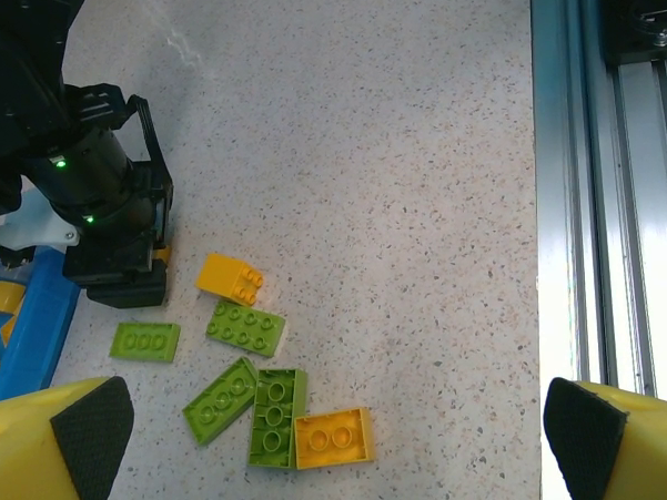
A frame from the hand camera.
Point to an orange cube, then give the depth in cm. Answer: column 230, row 279, 34.4 centimeters
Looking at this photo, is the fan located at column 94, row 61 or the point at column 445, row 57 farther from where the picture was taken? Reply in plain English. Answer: I can't see the fan here.
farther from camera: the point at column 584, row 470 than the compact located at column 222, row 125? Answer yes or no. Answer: I don't see the compact anywhere in the frame.
